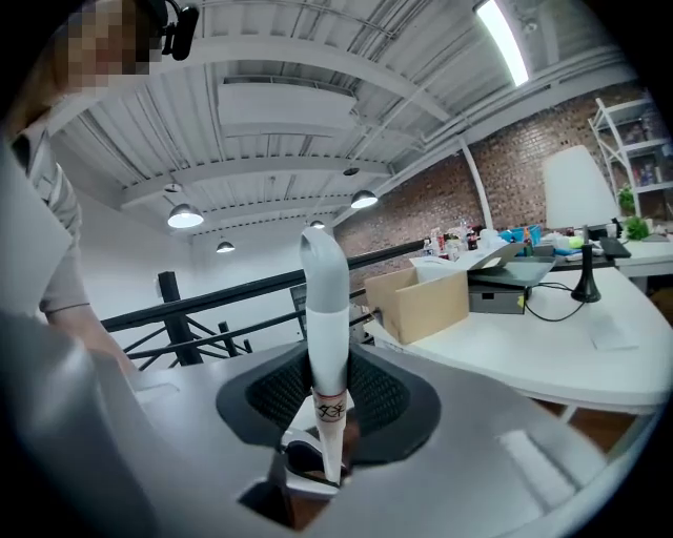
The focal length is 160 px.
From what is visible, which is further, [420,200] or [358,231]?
[358,231]

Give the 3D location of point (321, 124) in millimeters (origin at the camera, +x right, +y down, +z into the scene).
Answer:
(-140, -1764, 1601)

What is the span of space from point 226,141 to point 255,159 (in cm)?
60.5

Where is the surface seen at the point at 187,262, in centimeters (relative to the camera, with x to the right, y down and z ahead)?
(-470.7, -10.4, 411.7)

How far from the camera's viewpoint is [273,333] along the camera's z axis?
5548mm

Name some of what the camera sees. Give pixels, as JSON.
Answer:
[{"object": "white rounded handle", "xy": [327, 306]}]

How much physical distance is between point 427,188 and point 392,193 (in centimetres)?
100.9

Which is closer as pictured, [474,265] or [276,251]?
[474,265]

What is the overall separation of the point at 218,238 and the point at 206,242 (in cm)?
45.6

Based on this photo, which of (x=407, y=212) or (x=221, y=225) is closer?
(x=407, y=212)

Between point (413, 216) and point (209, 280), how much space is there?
21.711 ft

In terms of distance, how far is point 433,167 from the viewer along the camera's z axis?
102.86 inches

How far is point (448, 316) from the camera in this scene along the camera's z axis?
345mm

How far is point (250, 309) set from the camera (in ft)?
17.246

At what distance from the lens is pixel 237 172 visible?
84.34 inches

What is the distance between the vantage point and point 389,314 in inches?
15.18

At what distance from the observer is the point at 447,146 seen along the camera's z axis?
6.956 ft

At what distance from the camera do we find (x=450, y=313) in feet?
1.133
